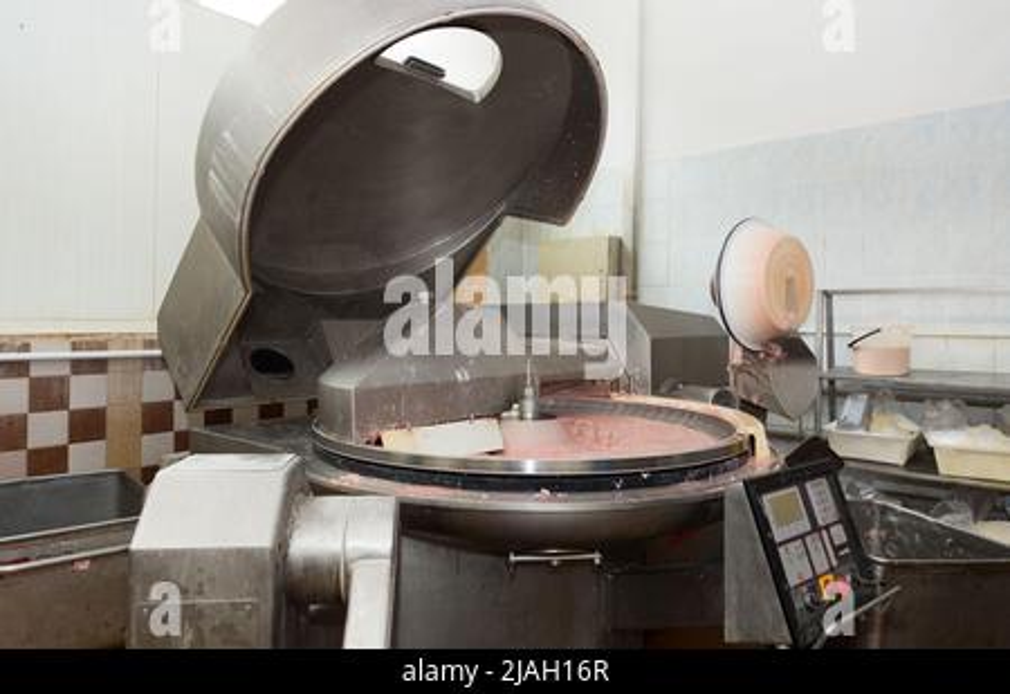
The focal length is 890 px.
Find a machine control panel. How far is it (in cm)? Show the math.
Position in the image: (811, 544)
Edges: (797, 452), (822, 641)
Apparent span = sqrt((822 - 797)^2 + (641 - 452)^2) = 191 px
Actual span ≈ 51.1 cm
Depth = focal length * actual span / apparent span = 890 * 51.1 / 191 = 238.1 cm
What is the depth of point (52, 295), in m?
3.208
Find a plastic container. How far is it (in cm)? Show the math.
Position in the image: (874, 445)
Edges: (829, 441), (914, 450)
Apparent span = sqrt((914 - 829)^2 + (450 - 441)^2) = 85 px
Actual span ≈ 39.1 cm
Depth = focal length * actual span / apparent span = 890 * 39.1 / 85 = 409.4 cm
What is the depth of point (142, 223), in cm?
344.9
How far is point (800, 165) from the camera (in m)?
4.821
